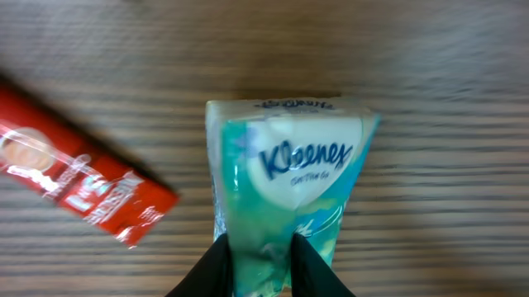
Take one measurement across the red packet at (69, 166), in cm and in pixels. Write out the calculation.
Actual size: about 2.9 cm
Endpoints: (49, 199), (89, 137)
Size in pixels = sqrt((89 - 49)^2 + (199 - 137)^2) = 74 px
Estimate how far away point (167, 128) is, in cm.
10.2
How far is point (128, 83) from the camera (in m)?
0.09
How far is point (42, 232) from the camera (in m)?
0.12
